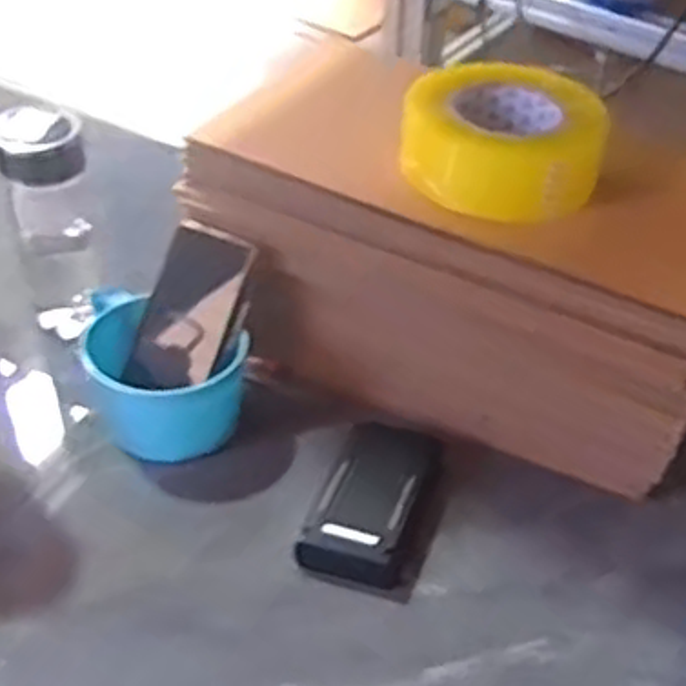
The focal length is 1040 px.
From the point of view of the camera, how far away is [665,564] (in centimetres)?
69.3

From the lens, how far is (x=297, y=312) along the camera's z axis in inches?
31.28

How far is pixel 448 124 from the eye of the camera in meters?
0.718

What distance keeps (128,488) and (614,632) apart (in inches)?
13.72

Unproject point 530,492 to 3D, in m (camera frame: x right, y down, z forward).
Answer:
(0.135, 0.107, 0.732)

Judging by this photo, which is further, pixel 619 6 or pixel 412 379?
pixel 619 6

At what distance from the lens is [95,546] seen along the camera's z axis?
2.292 feet

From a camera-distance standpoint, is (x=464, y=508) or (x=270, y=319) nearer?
(x=464, y=508)

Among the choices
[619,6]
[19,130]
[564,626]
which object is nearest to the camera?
[564,626]

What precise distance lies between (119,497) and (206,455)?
0.075 meters

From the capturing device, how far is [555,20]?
1228 millimetres

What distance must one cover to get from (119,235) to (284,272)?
5.69 inches

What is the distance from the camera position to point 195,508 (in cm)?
72.5

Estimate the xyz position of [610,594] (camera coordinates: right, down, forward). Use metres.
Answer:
(0.182, 0.170, 0.679)

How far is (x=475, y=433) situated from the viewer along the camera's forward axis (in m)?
0.784

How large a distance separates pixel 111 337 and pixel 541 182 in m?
0.331

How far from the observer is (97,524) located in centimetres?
71.0

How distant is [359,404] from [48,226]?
0.889ft

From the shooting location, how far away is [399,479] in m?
0.724

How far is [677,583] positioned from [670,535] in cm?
3.8

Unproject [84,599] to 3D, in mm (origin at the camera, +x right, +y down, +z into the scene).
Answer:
(-168, 168, 674)

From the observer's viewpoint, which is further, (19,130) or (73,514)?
(19,130)

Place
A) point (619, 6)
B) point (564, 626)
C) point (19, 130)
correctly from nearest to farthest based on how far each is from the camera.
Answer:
1. point (564, 626)
2. point (19, 130)
3. point (619, 6)
